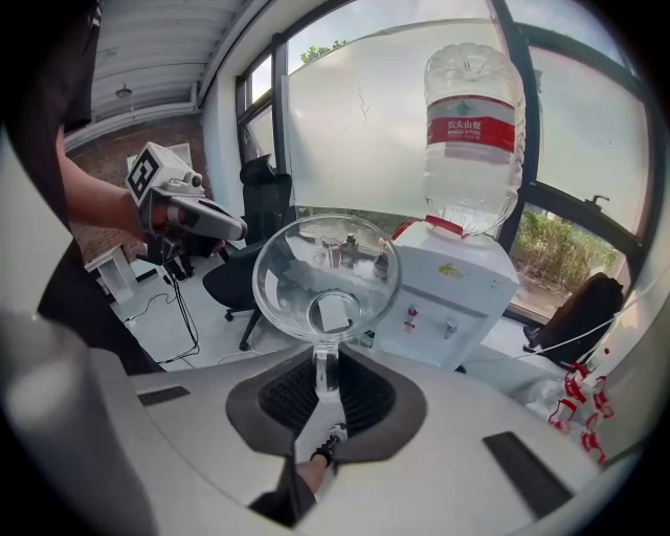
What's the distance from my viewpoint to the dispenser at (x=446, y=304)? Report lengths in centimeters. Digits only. 34.8
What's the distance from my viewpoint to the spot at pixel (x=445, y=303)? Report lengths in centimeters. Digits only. 34.9
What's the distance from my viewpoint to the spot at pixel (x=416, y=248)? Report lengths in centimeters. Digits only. 33.3
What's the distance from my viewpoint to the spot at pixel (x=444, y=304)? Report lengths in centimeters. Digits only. 35.4
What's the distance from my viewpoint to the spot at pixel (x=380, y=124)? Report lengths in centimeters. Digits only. 76.6
